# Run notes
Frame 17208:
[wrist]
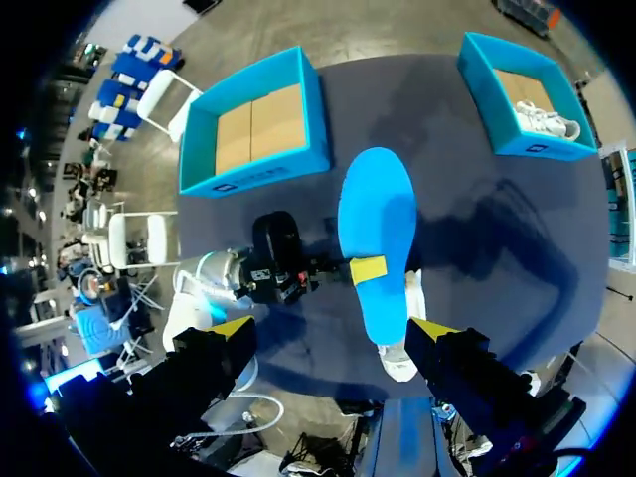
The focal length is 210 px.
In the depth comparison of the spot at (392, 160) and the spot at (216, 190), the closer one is the spot at (392, 160).
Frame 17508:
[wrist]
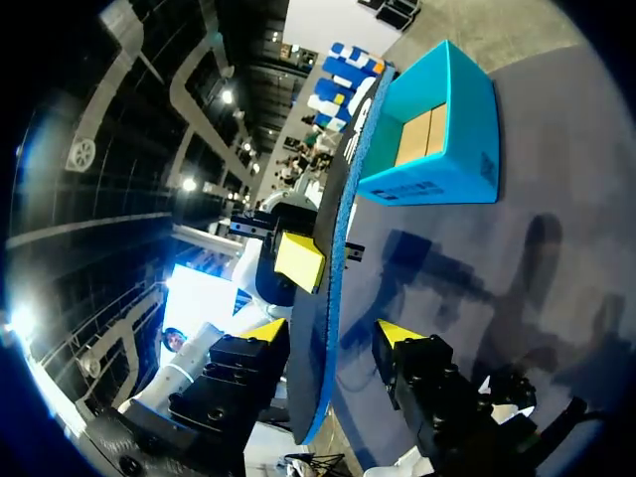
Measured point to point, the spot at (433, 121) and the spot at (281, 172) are 6776 millimetres apart.
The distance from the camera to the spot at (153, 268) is 4496 millimetres.
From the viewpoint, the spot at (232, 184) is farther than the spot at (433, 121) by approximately 6362 millimetres.
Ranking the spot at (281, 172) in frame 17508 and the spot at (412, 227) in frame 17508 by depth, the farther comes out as the spot at (281, 172) in frame 17508.
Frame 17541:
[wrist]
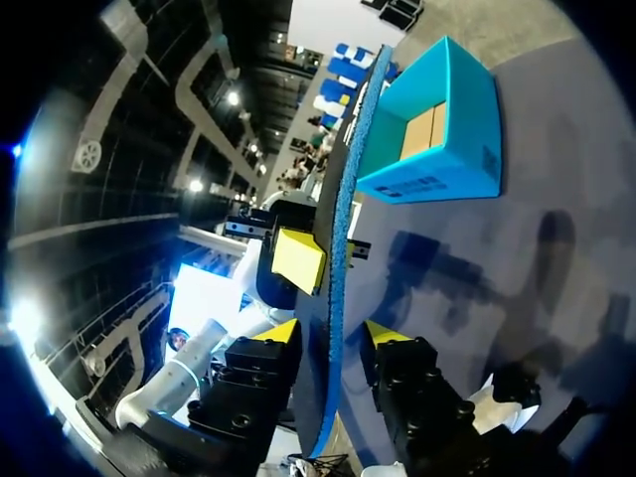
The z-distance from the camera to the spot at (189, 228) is 5301 millimetres.
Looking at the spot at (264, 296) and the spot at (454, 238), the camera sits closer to the spot at (264, 296).
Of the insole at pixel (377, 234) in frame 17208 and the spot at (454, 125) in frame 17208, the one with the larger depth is the spot at (454, 125) in frame 17208.
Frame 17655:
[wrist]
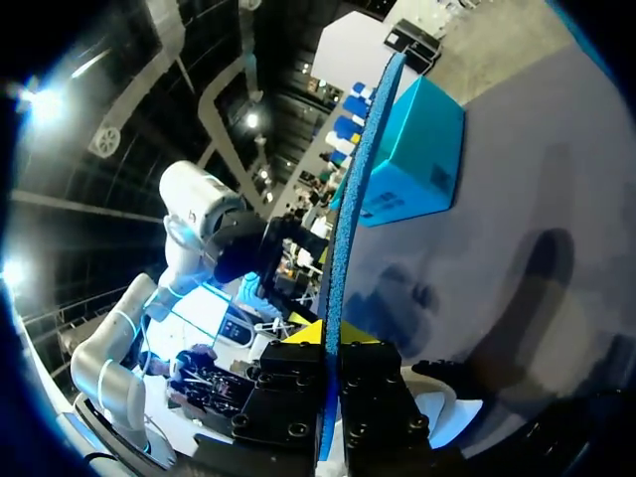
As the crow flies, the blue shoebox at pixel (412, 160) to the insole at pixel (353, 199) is 285 millimetres.
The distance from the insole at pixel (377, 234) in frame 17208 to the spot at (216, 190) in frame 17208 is 444 millimetres.
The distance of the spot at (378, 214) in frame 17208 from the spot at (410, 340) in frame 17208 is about 148 millimetres.
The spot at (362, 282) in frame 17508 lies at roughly 611 millimetres from the camera.
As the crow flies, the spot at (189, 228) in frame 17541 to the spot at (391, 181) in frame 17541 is 6640 millimetres.
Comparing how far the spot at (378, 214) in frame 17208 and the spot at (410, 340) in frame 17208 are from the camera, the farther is the spot at (378, 214) in frame 17208.
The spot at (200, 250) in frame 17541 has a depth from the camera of 5691 millimetres.
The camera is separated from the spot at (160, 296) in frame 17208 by 1825 millimetres.
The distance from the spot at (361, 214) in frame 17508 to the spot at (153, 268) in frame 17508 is 6610 millimetres.
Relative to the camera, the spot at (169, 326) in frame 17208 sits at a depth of 240 millimetres.
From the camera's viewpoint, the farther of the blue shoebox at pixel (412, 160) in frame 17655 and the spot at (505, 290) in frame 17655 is the blue shoebox at pixel (412, 160) in frame 17655.
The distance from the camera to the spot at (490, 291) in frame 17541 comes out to 231 millimetres.
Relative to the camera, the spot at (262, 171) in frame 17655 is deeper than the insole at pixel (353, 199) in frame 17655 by 7278 millimetres.
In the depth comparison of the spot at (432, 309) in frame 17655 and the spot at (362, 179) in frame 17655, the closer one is the spot at (362, 179) in frame 17655.
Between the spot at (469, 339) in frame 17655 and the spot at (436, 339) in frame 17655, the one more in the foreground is the spot at (469, 339) in frame 17655.
